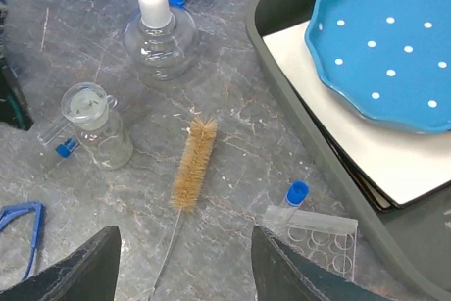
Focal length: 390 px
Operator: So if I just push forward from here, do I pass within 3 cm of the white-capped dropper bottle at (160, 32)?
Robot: Nope.
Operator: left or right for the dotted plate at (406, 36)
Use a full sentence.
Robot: For alignment with the dotted plate at (406, 36), the direction of travel is right.
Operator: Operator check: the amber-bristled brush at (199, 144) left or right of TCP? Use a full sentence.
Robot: The amber-bristled brush at (199, 144) lies to the gripper's right.
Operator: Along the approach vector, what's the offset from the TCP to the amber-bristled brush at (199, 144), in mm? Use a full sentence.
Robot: The amber-bristled brush at (199, 144) lies ahead of the gripper tips, along the gripper axis, by 187 mm.
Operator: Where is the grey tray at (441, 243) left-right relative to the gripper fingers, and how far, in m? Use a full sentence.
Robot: The lateral move that lines the hand up with the grey tray at (441, 243) is 0.224 m to the right.
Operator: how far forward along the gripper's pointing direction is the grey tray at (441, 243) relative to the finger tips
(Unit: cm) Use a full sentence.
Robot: The axial distance from the jaws to the grey tray at (441, 243) is 9.5 cm.
